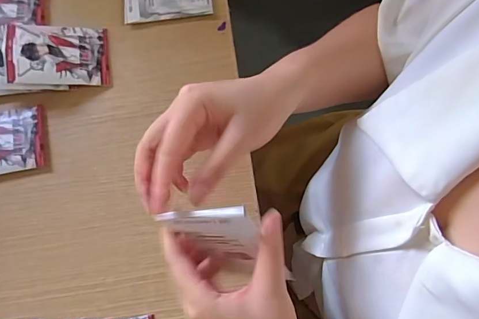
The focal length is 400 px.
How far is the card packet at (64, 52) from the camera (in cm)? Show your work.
Edge pixels: (5, 55), (109, 60)
True size ≈ 11.5 cm
Size in the image = √((109 - 5)² + (60 - 55)²) = 104 px
Depth = focal length × true size / size in the image = 400 × 11.5 / 104 = 44.2 cm
